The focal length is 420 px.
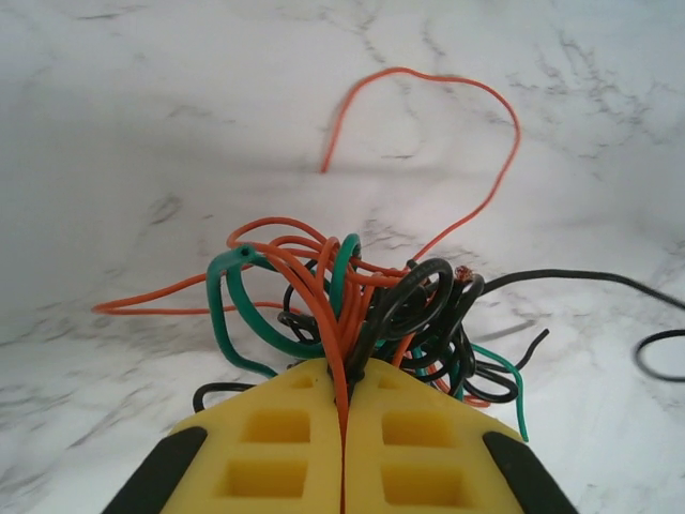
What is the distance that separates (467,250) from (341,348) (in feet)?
0.465

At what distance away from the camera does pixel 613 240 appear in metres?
0.258

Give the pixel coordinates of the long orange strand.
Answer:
(421,74)

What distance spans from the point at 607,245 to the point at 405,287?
8.97 inches

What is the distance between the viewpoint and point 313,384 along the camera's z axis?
3.13 inches

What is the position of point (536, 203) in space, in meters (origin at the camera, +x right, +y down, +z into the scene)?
(0.109, -0.029, 0.231)

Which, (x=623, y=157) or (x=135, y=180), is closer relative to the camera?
(x=135, y=180)

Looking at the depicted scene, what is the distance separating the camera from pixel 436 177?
0.666ft

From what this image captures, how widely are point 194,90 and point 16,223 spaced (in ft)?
0.249

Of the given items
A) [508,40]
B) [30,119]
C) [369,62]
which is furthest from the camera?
[508,40]

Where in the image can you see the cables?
(364,305)

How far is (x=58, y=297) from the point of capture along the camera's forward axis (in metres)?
0.137

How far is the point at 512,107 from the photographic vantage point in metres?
0.227

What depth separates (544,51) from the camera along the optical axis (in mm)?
240

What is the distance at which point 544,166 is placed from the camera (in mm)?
235

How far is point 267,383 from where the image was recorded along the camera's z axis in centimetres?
7.9

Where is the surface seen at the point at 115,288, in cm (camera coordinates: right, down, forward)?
(-7.8, 1.1, 14.4)

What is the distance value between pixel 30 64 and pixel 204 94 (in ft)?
0.182

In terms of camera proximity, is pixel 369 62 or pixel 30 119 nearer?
pixel 30 119
